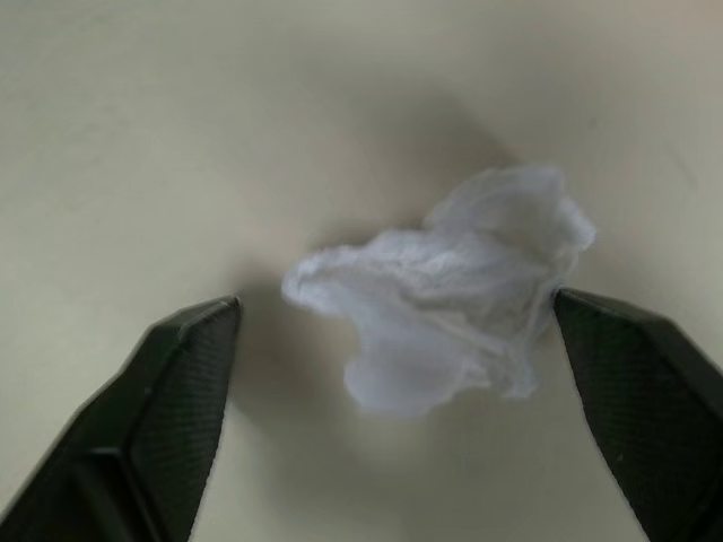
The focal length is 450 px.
How far are the point at column 447, row 276 and the point at column 562, row 218 from each other? (in mm) Just the number.
29

How far are the point at column 465, row 444 and the point at column 218, row 233 from each other? (in mm) Just the number.
75

How far are the point at column 409, row 104 and the point at column 388, row 326 from each other? (in mm) Just the number.
58

The point at column 597, row 341 and the point at column 218, row 233: which one is nearer to the camera?
point at column 597, row 341

